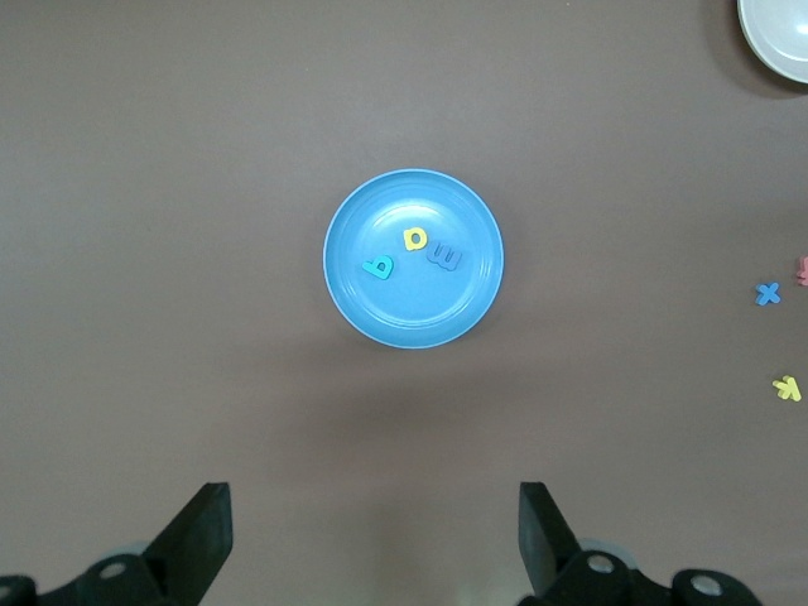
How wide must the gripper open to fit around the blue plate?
About 198 millimetres.
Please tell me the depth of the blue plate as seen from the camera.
Approximately 558 millimetres.
